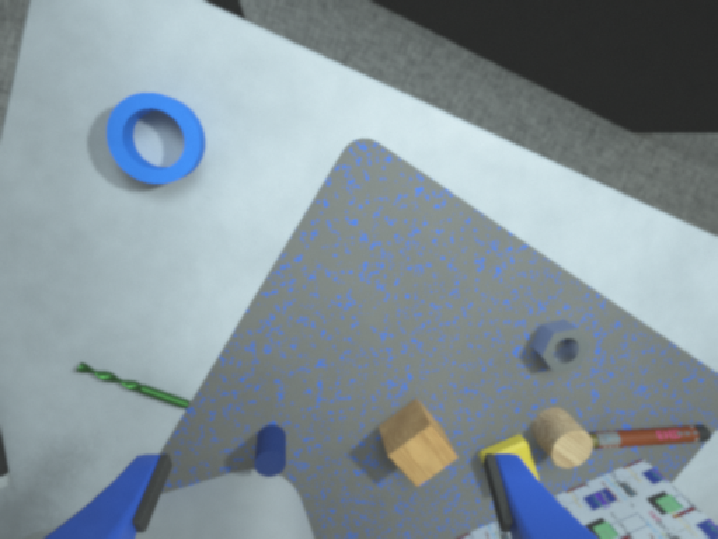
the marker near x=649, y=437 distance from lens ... 0.37 meters
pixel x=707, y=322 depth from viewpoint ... 0.37 meters
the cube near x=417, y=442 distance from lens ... 0.31 meters
